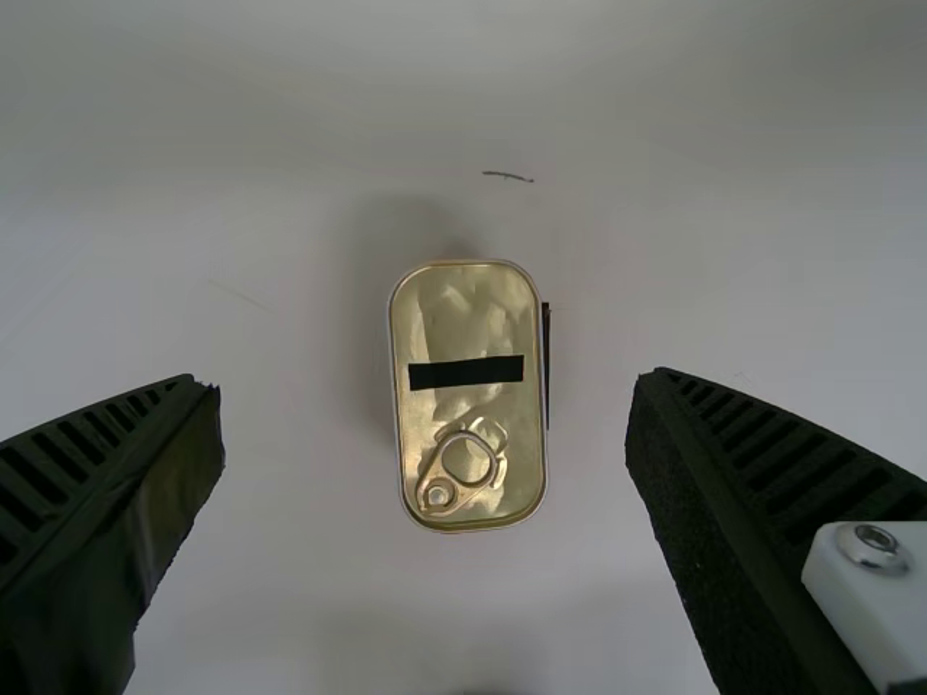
<question>What's the grasp width for the gold tin at (x=465, y=317)?</question>
<answer>The gold tin at (x=465, y=317): about 54 mm.</answer>
<question>For this image, determine the depth of the gold tin at (x=465, y=317).</question>
<answer>Approximately 199 mm.</answer>
<question>Need the gold tin at (x=465, y=317)'s length.</question>
<answer>It's about 96 mm long.</answer>
